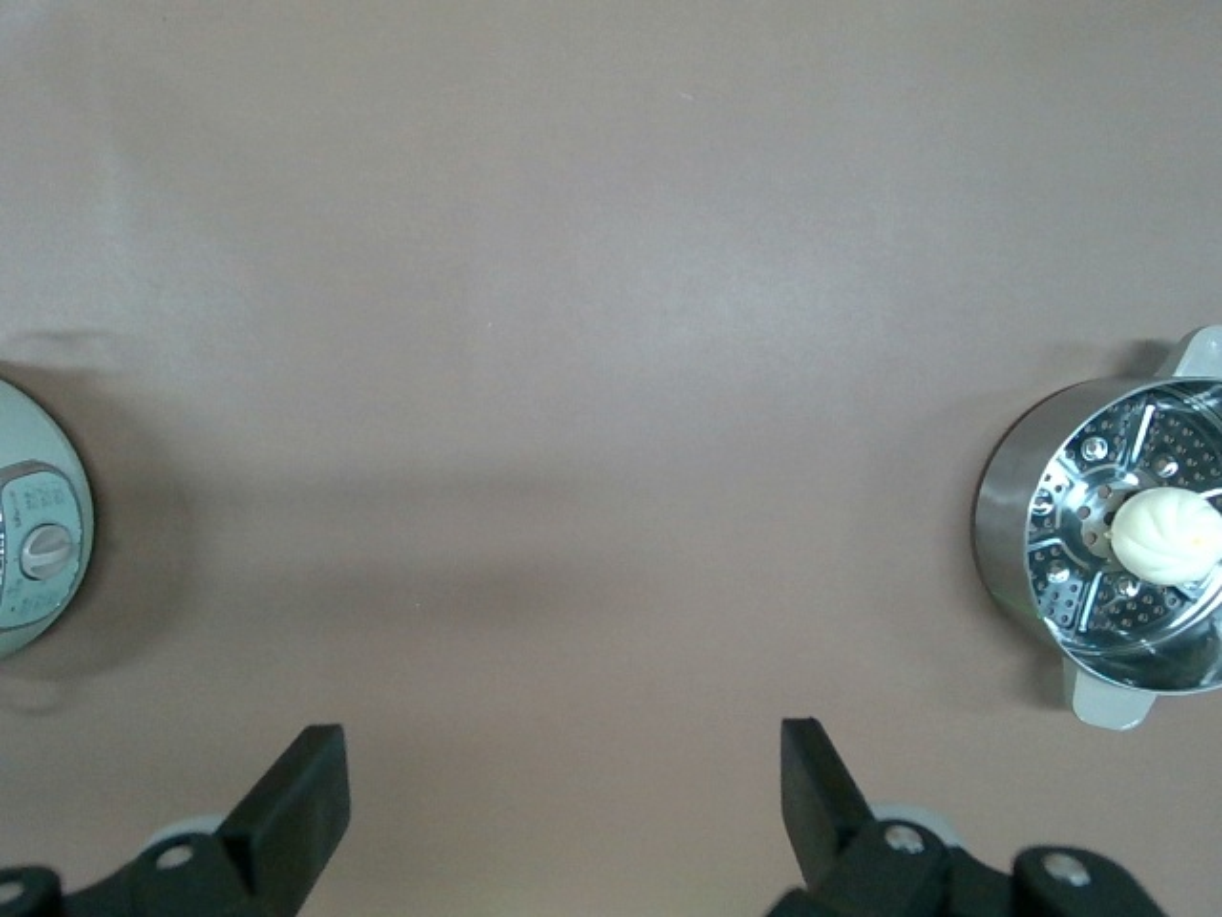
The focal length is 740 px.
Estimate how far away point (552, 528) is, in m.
0.61
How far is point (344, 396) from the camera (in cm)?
59.8
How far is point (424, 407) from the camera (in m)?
0.60
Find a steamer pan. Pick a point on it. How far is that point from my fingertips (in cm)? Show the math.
Where the fingertips would meet: at (567, 730), depth ≈ 16.4 cm
Steamer pan: at (1116, 553), depth ≈ 59.6 cm
Forward = object depth − fingertip depth = 59.6 − 16.4 = 43.2 cm
Right of the fingertips ≈ 41.8 cm
Down from the fingertips ≈ 1.5 cm
Total distance = √(forward² + right² + down²) = √(43.2² + 41.8² + 1.5²) = 60.1 cm
